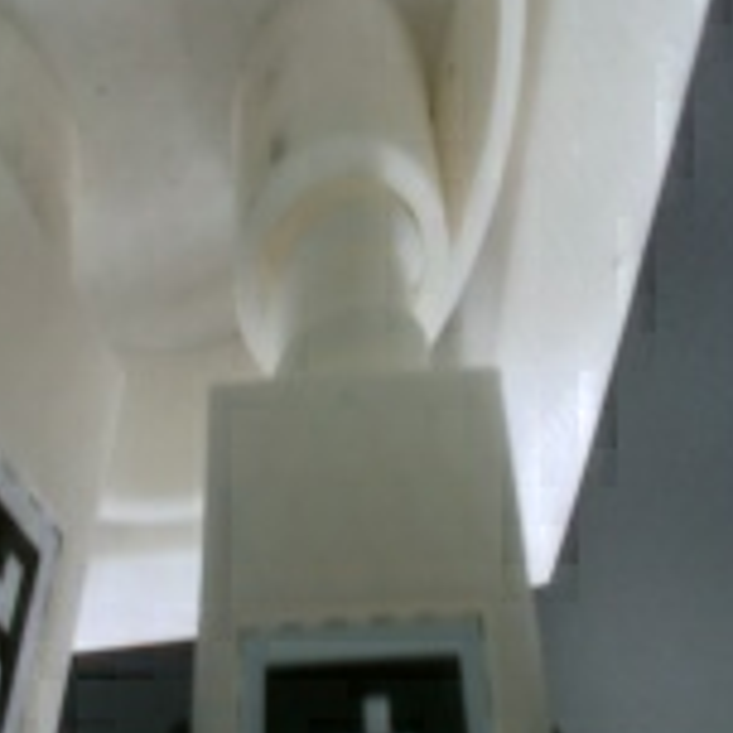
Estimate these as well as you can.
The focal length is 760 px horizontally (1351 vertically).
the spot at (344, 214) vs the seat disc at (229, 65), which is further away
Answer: Looks like the seat disc at (229, 65).
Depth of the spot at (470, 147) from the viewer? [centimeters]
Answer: I'd say 11.4 centimeters.
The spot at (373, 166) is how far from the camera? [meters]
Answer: Somewhere near 0.090 meters.
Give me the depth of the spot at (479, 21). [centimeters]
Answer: Somewhere near 11.0 centimeters.
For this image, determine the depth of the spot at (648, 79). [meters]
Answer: About 0.106 meters from the camera.
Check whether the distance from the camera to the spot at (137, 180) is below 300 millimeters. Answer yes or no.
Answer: Yes.
